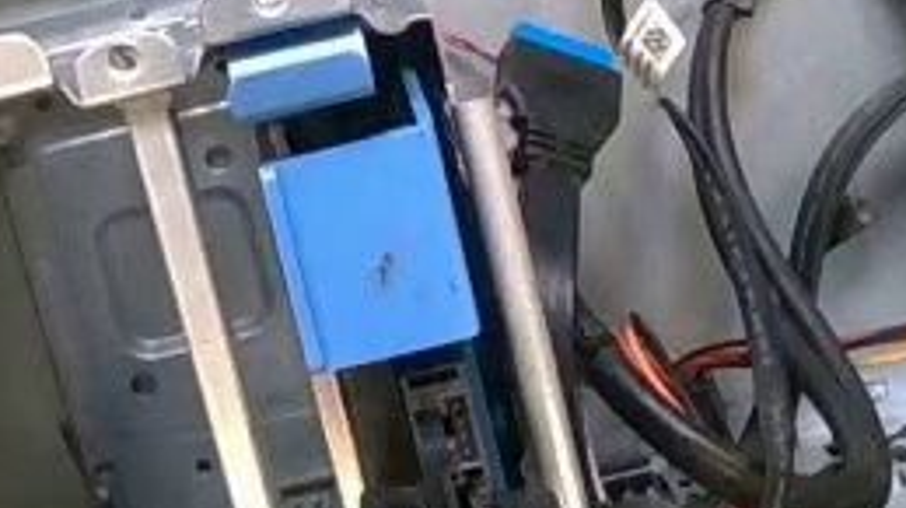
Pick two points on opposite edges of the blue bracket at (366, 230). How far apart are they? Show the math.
Real size ≈ 2.6 cm
Edges: (345, 144), (398, 354)
Size in the image = √((398 − 345)² + (354 − 144)²) = 217 px
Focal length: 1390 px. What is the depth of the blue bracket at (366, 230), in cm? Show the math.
Depth = focal length × real size / size in the image = 1390 × 2.6 / 217 = 16.7 cm
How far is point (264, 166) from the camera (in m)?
0.165
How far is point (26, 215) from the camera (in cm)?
32.3
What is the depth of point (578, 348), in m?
0.230
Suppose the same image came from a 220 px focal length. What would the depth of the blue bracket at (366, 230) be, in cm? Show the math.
Depth = focal length × real size / size in the image = 220 × 2.6 / 217 = 2.6 cm
